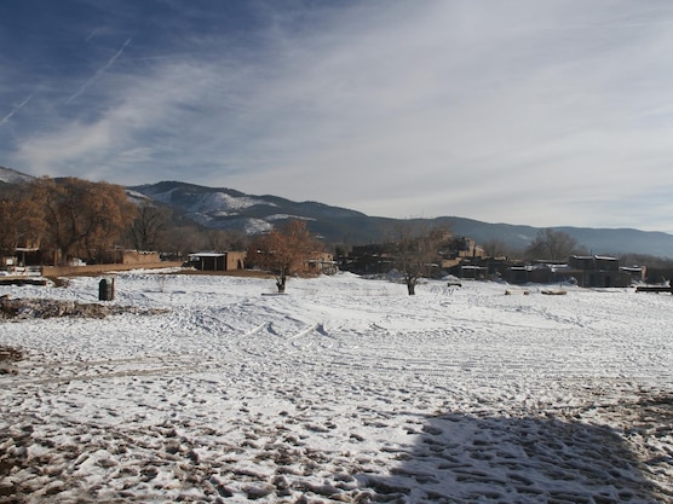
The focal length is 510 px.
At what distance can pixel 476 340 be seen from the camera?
21.2 metres

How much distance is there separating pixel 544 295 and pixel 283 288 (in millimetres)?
29440

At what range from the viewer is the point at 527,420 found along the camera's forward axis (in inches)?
340

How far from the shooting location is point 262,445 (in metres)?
7.16

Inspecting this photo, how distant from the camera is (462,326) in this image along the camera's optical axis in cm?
2516

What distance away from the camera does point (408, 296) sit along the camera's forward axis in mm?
40677

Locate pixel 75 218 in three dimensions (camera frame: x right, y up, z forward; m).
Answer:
(-31.73, 4.10, 61.98)

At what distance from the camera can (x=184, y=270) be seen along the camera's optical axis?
210ft

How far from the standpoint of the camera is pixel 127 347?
52.5ft

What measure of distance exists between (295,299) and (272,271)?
2104 centimetres

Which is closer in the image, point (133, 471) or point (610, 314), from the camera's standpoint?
point (133, 471)

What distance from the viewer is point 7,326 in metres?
19.5

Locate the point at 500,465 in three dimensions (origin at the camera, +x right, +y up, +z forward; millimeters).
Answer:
(2121, -2772, 6546)

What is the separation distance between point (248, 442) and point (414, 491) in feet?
8.61

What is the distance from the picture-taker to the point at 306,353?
53.7 ft

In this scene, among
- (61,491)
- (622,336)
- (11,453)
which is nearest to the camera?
(61,491)

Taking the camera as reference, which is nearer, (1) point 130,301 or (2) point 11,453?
(2) point 11,453

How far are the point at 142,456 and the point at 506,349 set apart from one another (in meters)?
14.5

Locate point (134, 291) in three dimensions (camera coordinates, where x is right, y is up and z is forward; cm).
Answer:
(-1357, -270, 3429)

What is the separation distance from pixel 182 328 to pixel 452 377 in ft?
42.1

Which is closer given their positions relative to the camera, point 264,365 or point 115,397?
point 115,397

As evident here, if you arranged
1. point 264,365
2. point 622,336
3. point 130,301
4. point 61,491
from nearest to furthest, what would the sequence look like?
point 61,491 → point 264,365 → point 622,336 → point 130,301

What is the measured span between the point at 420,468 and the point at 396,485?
2.12 ft
